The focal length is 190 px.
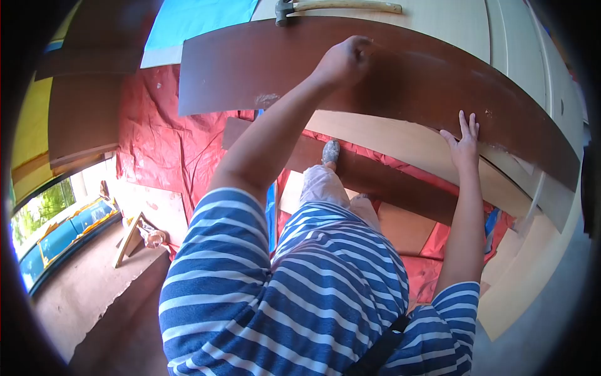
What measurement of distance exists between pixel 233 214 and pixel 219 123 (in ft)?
4.312

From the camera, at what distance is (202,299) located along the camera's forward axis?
12.4cm

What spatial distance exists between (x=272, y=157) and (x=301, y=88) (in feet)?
0.409

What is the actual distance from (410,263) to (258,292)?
1.627 meters

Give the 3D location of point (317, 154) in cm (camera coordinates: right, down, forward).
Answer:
(8.7, -23.0, 125.5)

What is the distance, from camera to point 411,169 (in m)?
1.167

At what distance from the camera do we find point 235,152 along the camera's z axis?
261 millimetres

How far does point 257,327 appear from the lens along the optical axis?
123 millimetres

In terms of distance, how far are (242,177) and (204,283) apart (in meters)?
0.168

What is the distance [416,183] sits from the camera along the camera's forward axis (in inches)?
46.48

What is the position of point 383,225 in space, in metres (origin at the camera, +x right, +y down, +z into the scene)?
(0.599, 0.271, 1.361)

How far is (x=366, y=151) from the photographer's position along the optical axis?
1.215 m

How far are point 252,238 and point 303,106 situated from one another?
0.212 m

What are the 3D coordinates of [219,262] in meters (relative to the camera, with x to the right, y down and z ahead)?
(-0.082, 0.070, 0.161)

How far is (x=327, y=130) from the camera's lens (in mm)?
1196

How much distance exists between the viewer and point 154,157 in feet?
4.906

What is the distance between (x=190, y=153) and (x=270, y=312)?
1.642 m

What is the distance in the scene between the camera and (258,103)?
42.0cm
